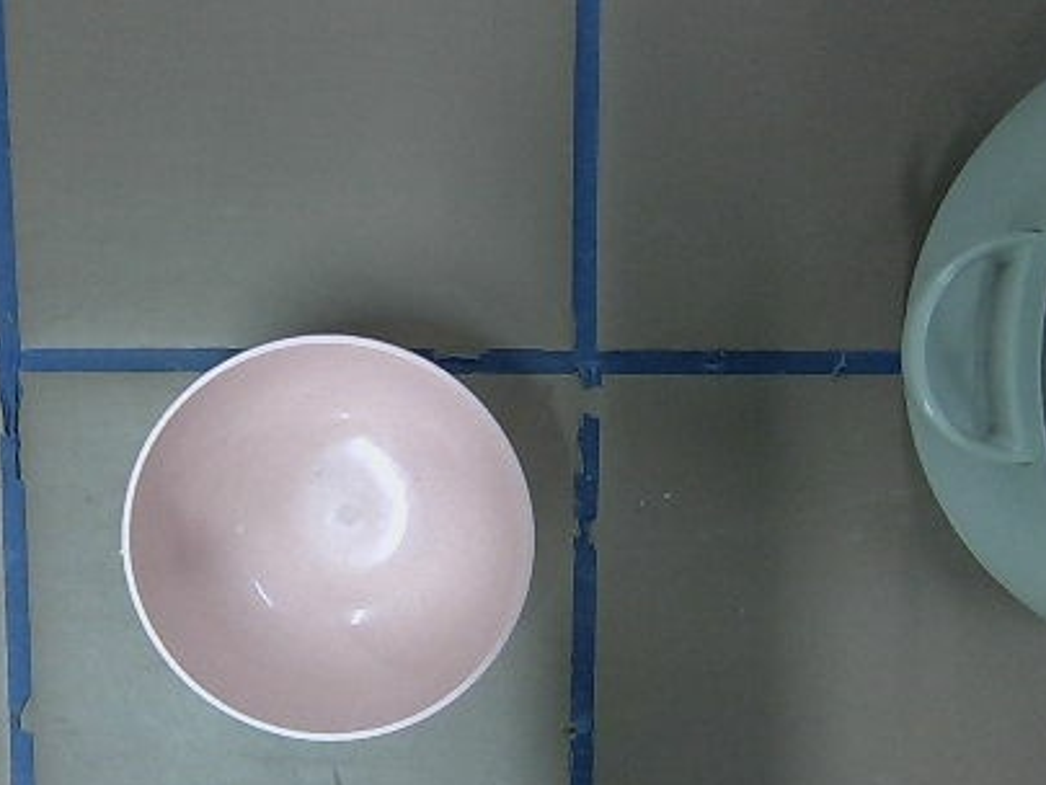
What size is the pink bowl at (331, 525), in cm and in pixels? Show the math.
Real span ≈ 14.7 cm
Edges: (124, 517), (530, 557)
Span in the image = √((530 − 124)² + (557 − 517)²) = 408 px
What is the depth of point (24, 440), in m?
0.489
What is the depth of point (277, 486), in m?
0.482
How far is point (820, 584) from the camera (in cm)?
49.8
